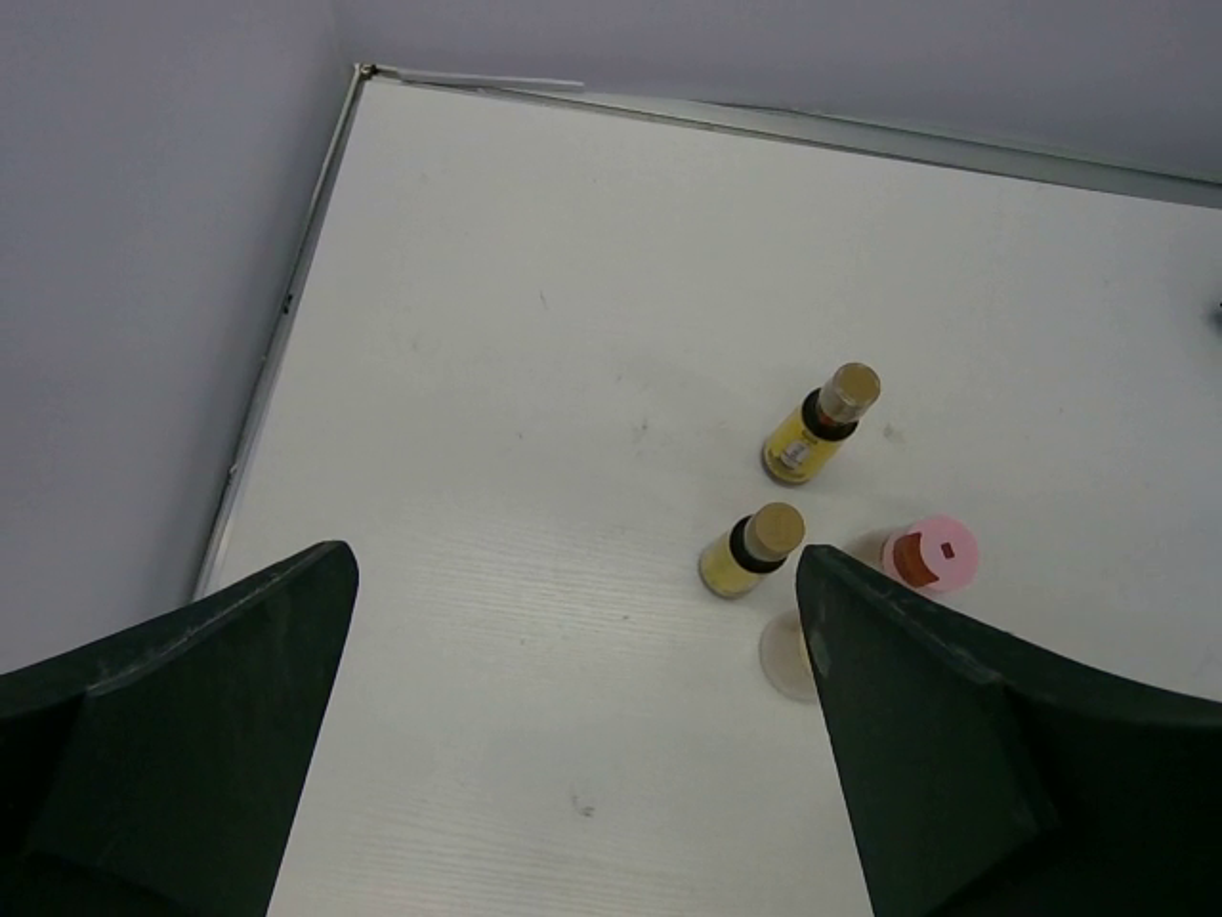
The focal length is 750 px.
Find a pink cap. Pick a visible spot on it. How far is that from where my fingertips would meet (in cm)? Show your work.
Where the fingertips would meet: at (576, 555), depth: about 14.9 cm
Pink cap: at (944, 549), depth: about 45.0 cm
Ahead = object depth - fingertip depth = 45.0 - 14.9 = 30.1 cm
Right of the fingertips: about 21.2 cm
Down from the fingertips: about 3.1 cm
Total distance = sqrt(ahead^2 + right^2 + down^2) = sqrt(30.1^2 + 21.2^2 + 3.1^2) = 36.9 cm
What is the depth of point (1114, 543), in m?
0.556
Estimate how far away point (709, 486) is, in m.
0.560
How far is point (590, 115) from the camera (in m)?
0.657
